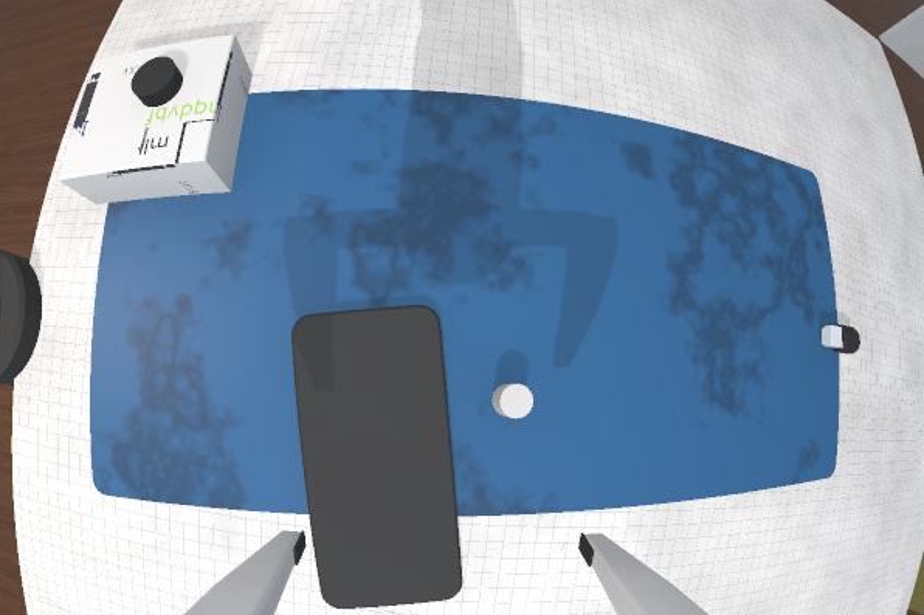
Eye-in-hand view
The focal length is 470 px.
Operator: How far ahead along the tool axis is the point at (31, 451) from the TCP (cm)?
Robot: Around 6.0 centimetres
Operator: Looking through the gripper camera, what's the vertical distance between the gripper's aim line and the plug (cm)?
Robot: Up 7.2 centimetres
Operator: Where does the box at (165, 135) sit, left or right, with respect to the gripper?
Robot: Left
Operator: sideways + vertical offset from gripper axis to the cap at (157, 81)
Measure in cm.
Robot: Left 14.6 centimetres, up 20.9 centimetres
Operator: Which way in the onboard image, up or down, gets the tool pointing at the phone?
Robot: Up
